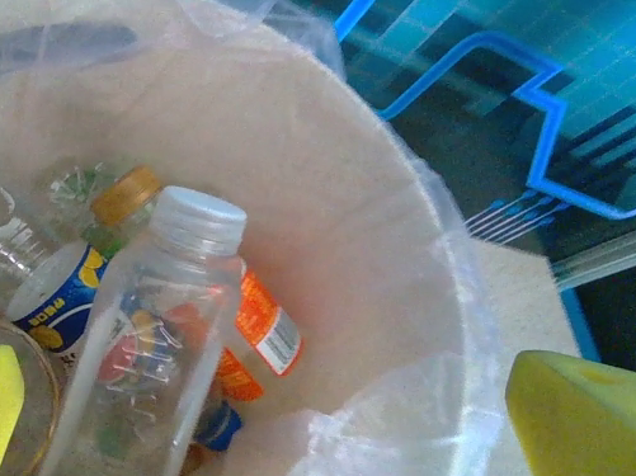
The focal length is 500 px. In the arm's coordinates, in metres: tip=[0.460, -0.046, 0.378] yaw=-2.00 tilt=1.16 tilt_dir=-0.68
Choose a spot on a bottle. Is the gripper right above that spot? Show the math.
Bottle: pixel (168, 297)
Where the gripper would land: (88, 454)
Error right in the picture ≈ 0.008 m
Error up in the picture ≈ 0.049 m
Picture right, in the arm's axes = (cos(yaw), sin(yaw)) = (cos(-2.00), sin(-2.00)) = (-0.416, -0.909)
Picture up, in the arm's axes = (-sin(yaw), cos(yaw)) = (0.909, -0.416)
Move = error right * picture right + error up * picture up = 0.008 * (-0.416, -0.909) + 0.049 * (0.909, -0.416) = (0.041, -0.028) m
Goal = tip + move = (0.460, -0.046) + (0.041, -0.028) = (0.501, -0.074) m
Distance to move = sqrt(0.041^2 + (-0.028)^2) = 0.050 m
Lined up (within 0.02 m)? 0.050 >= 0.02, so no
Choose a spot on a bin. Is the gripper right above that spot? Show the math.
Bin: pixel (6, 60)
Where the gripper would land: (88, 454)
Error right in the picture ≈ -0.077 m
Error up in the picture ≈ 0.152 m
Picture right, in the arm's axes = (cos(yaw), sin(yaw)) = (cos(-2.00), sin(-2.00)) = (-0.416, -0.909)
Picture up, in the arm's axes = (-sin(yaw), cos(yaw)) = (0.909, -0.416)
Move = error right * picture right + error up * picture up = -0.077 * (-0.416, -0.909) + 0.152 * (0.909, -0.416) = (0.170, 0.007) m
Goal = tip + move = (0.460, -0.046) + (0.170, 0.007) = (0.630, -0.039) m
Distance to move = sqrt(0.170^2 + 0.007^2) = 0.170 m
Lined up (within 0.02 m)? 0.170 >= 0.02, so no
